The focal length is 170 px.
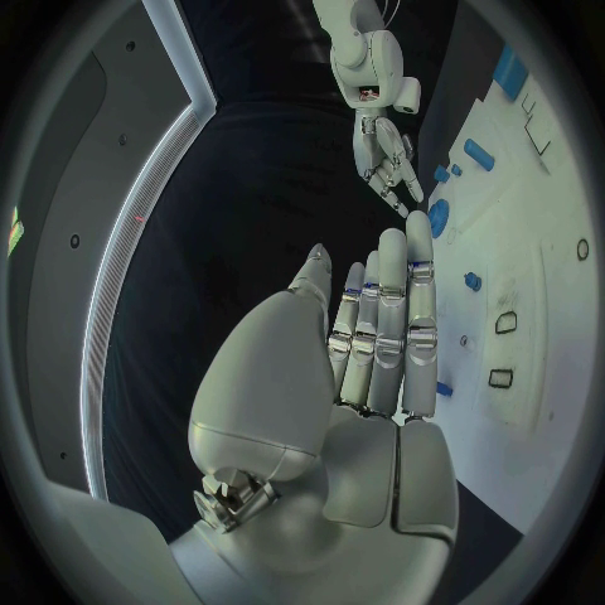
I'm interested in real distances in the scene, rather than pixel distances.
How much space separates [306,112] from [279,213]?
65.1cm

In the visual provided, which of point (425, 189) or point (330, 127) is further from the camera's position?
point (330, 127)

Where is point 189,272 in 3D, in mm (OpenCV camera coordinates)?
(-569, -118, 724)

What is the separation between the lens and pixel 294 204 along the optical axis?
0.72 metres

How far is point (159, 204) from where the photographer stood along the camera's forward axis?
0.83 meters

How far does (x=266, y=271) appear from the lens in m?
0.69

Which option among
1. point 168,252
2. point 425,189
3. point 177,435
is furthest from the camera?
point 168,252

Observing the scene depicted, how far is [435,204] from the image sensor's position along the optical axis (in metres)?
0.25

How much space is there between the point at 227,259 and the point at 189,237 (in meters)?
0.29

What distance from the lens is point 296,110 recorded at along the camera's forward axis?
0.84 metres

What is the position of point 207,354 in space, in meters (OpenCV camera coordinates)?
(-0.428, 0.181, 0.662)

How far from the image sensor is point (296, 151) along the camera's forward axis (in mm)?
769

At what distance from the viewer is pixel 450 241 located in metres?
0.21

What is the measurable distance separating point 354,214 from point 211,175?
83.4 centimetres

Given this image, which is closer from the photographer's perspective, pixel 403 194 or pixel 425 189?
pixel 425 189

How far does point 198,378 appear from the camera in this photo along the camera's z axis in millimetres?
650

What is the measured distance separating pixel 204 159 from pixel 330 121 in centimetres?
81.5

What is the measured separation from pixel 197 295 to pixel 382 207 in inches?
35.71

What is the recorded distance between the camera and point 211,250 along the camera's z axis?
729mm

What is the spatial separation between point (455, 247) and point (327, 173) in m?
0.70

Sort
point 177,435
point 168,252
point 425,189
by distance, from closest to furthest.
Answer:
point 425,189 < point 177,435 < point 168,252

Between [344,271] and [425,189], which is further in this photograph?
[344,271]

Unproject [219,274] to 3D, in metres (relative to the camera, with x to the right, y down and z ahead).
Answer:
(-0.383, -0.103, 0.707)
